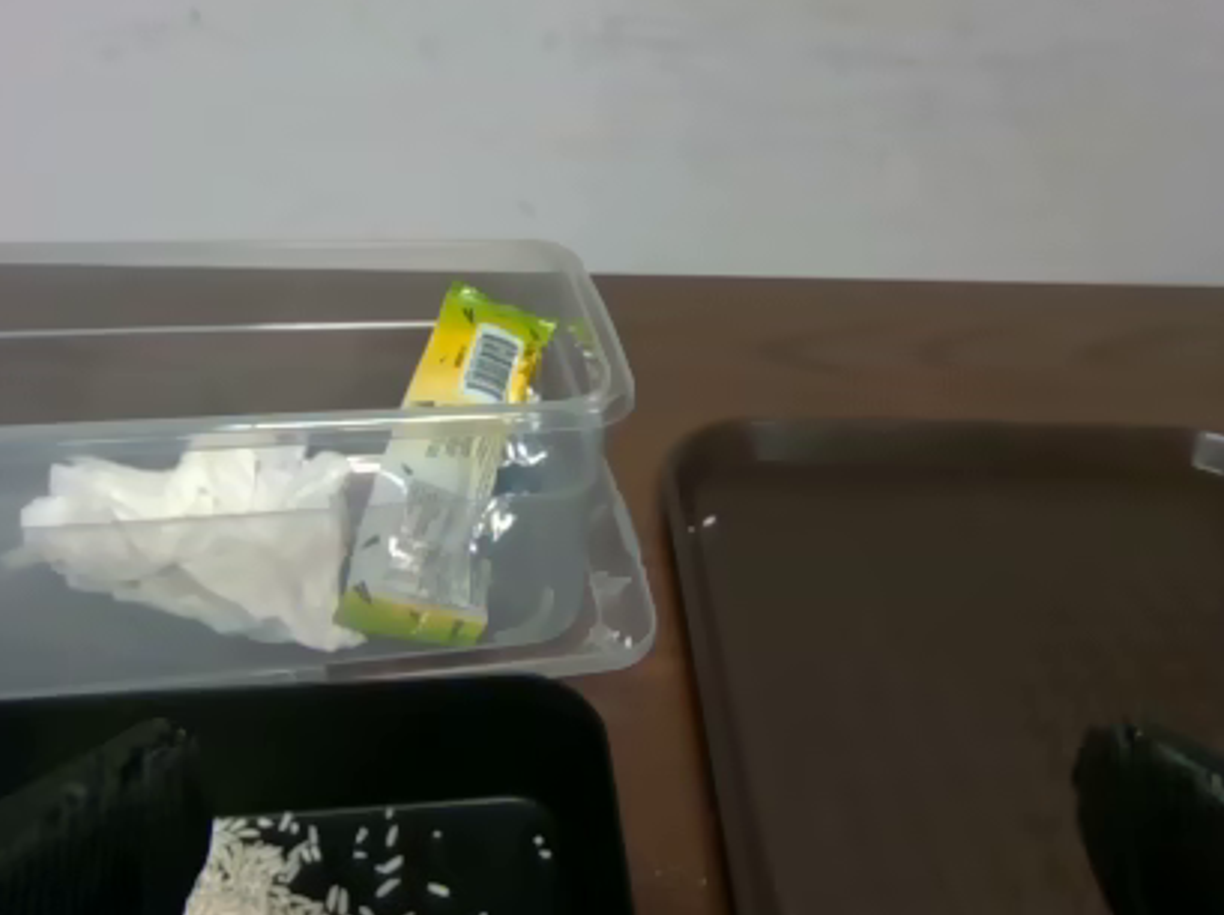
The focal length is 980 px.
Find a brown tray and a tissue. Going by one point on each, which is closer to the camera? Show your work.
Brown tray: pixel (974, 587), depth ~ 37.7 cm
Tissue: pixel (202, 539), depth ~ 32.7 cm
Compare the depths: 32.7 < 37.7
Answer: tissue
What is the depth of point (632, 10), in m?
0.533
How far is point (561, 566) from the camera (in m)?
0.330
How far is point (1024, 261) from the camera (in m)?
0.644
